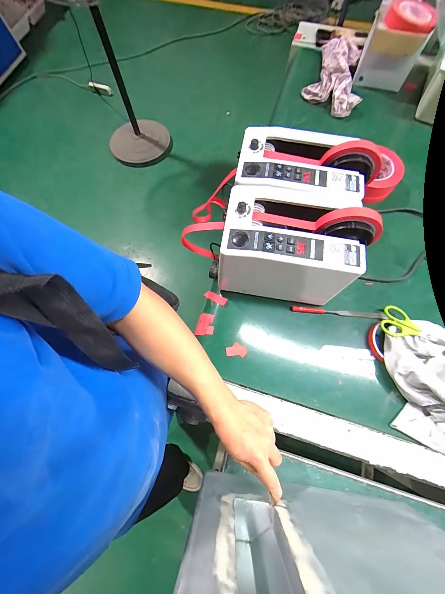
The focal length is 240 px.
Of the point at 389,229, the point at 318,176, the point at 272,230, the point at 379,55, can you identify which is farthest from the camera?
the point at 379,55

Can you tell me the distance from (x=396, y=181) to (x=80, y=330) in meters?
0.638

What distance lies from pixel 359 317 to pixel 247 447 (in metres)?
0.318

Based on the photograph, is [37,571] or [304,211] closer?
[37,571]

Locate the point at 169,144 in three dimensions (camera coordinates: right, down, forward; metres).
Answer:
(-0.336, -0.956, 1.531)

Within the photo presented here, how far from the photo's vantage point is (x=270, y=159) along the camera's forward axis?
413 mm

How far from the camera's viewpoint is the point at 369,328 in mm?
452

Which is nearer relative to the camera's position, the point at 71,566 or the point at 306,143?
the point at 71,566

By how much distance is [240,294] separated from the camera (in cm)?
47.7

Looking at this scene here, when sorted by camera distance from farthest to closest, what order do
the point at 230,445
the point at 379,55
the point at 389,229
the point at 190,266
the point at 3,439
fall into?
1. the point at 190,266
2. the point at 379,55
3. the point at 389,229
4. the point at 230,445
5. the point at 3,439

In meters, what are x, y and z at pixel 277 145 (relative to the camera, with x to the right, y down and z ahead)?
(0.099, -0.273, 0.439)

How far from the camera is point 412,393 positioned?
39.4 cm

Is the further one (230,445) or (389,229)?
(389,229)

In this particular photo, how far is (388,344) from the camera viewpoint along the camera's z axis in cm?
42.3

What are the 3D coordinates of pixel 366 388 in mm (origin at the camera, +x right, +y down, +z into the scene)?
(253, 160, 428)

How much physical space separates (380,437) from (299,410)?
0.132 metres

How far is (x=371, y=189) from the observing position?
1.698 feet

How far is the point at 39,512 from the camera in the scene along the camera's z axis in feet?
0.522

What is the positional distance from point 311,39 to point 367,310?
2.988 ft

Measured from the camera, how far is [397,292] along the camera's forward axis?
1.565 feet

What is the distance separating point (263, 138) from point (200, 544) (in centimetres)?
54.0

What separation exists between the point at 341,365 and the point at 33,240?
0.473 metres

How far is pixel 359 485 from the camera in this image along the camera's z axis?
379mm
